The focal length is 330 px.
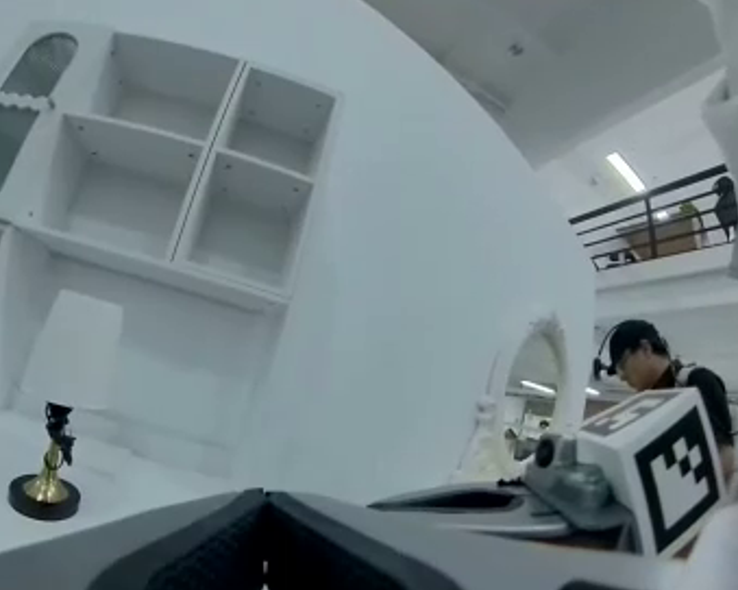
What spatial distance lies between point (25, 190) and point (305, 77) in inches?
41.33

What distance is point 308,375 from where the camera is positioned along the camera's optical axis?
981mm

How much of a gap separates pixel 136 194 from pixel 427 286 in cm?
104.8

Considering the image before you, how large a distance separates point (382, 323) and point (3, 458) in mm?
1121

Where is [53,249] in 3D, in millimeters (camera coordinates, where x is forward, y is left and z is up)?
(622, 831, 153)

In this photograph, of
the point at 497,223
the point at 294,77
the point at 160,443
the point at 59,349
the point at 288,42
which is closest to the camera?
the point at 59,349

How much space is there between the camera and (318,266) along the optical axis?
3.447 ft

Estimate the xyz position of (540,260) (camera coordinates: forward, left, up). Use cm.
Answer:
(167.2, -86.0, 17.9)

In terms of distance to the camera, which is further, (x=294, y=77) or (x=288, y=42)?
(x=288, y=42)

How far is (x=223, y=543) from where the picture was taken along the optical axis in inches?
2.46

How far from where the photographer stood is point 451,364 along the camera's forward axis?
1.282 meters

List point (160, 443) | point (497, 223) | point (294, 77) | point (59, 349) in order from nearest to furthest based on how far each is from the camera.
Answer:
point (59, 349), point (160, 443), point (294, 77), point (497, 223)

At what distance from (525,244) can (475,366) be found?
67.0 cm

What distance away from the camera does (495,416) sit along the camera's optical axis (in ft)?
4.374

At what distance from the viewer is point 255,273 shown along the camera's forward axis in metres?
0.960

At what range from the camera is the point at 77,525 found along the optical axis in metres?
0.312

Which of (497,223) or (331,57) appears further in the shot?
(497,223)

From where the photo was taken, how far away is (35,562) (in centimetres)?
2.9

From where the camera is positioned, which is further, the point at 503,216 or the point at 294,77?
the point at 503,216

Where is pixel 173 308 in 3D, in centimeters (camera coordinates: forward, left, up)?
(82.9, 55.6, -3.0)

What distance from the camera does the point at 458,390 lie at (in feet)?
4.226

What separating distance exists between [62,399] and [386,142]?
1.319 metres

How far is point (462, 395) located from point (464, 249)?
0.576 metres
